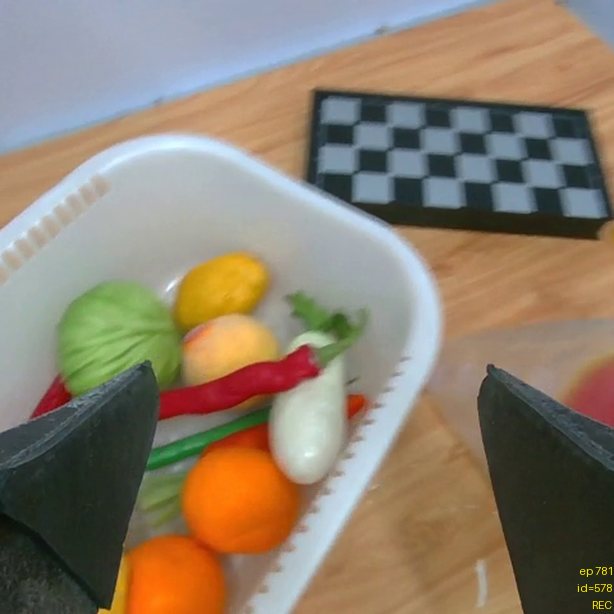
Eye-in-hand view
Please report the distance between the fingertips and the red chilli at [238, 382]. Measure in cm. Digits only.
25.5
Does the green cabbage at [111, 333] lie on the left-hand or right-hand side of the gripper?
left
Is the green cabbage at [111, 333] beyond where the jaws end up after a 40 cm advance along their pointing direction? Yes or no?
No
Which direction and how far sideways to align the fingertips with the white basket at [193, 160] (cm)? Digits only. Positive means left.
+10.0
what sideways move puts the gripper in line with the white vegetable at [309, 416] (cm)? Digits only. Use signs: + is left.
+0.9
